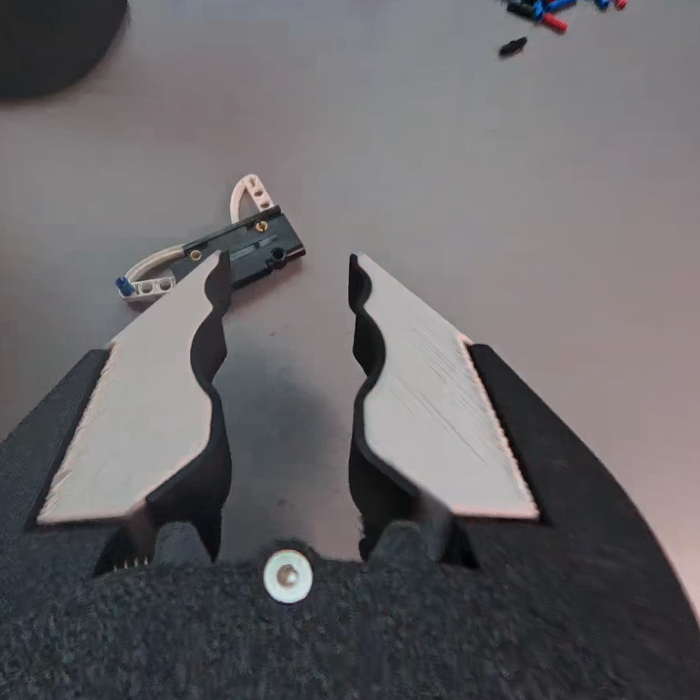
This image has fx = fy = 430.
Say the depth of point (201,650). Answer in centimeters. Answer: 4.8 cm.
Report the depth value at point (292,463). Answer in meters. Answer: 0.168 m.
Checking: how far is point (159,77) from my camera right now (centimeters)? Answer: 22.3 cm.
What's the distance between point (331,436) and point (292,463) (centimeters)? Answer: 1.8 cm.
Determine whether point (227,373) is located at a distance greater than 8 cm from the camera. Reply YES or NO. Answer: YES.
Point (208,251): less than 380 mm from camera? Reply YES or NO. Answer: YES.
